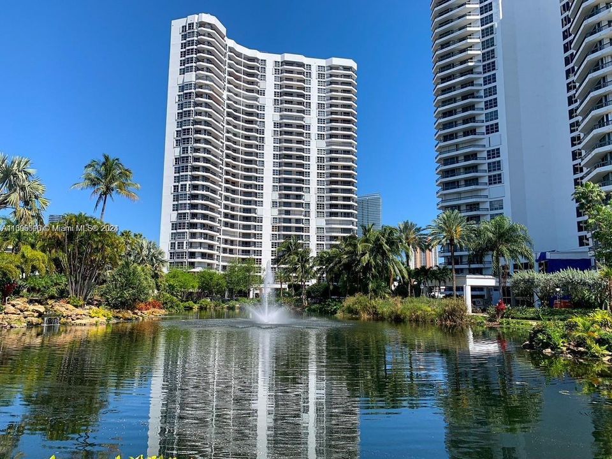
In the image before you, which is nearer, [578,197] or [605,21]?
[578,197]

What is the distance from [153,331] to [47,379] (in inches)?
704

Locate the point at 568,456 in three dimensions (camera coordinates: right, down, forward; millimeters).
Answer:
(4861, 4189, 8117)

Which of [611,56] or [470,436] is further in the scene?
[611,56]

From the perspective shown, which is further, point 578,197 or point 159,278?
point 159,278

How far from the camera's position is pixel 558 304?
49.5m

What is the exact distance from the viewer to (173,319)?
4706 centimetres

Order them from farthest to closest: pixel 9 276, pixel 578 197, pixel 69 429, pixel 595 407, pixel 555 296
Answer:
pixel 555 296, pixel 578 197, pixel 9 276, pixel 595 407, pixel 69 429

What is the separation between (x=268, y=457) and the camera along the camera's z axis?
26.2 ft

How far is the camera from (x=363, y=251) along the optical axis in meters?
59.2

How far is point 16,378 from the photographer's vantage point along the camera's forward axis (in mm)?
13609

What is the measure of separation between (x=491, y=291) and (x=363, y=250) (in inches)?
1038

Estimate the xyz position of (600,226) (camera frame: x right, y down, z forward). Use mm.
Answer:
(20804, -202, 30984)

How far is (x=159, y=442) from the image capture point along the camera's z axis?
855 centimetres

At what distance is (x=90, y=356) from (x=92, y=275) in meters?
25.4

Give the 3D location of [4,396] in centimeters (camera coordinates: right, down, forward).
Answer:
(-795, 439, 1156)

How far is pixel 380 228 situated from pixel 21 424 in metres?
58.0

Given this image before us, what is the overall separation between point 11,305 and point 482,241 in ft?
166

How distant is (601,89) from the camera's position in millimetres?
61062

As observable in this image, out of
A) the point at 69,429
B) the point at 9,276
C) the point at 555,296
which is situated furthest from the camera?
the point at 555,296

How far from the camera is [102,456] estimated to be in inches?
305

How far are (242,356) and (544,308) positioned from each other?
1450 inches

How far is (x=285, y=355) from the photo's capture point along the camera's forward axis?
771 inches
